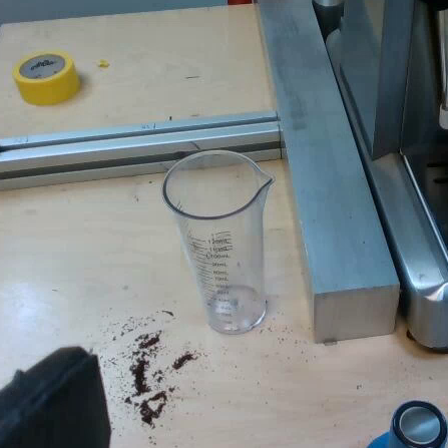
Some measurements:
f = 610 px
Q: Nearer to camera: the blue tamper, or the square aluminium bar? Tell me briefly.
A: The blue tamper, I think.
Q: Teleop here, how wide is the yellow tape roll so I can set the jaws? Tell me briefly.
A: Around 5.7 cm, I'd say.
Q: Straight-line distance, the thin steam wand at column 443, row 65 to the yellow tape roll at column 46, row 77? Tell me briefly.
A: About 37.9 cm apart.
